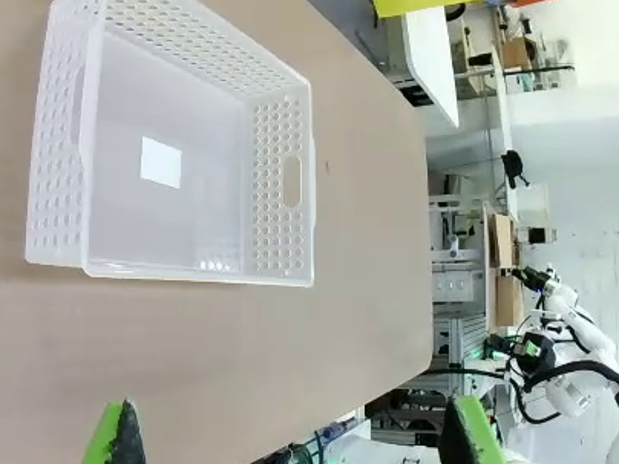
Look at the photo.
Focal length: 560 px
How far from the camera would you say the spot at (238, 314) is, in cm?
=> Approx. 54.6 cm
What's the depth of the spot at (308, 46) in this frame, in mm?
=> Approx. 729 mm
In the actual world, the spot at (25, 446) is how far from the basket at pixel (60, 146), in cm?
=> Approx. 19.7 cm
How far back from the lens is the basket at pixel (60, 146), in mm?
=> Approx. 317 mm
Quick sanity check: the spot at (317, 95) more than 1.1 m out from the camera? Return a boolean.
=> False
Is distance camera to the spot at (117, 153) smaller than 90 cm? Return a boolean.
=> True
